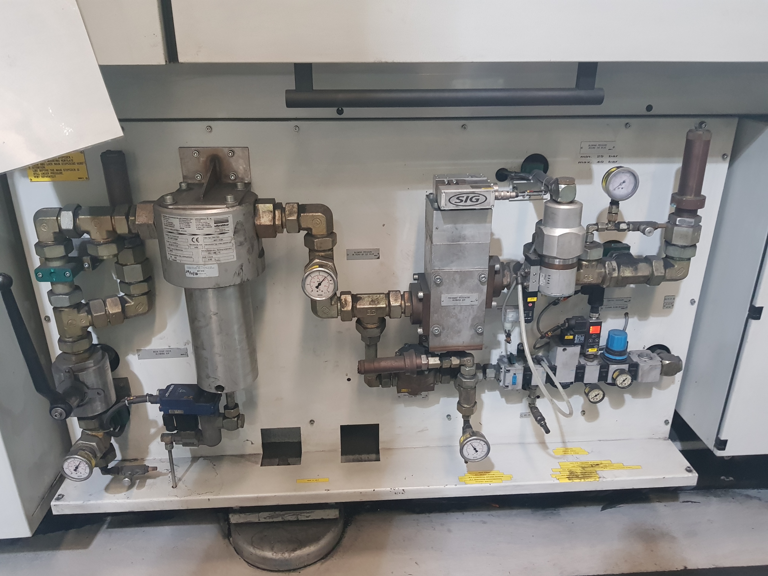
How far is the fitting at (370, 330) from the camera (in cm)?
126.2
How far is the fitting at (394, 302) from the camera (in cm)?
121.6
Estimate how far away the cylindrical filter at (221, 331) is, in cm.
123.9
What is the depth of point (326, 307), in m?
1.190
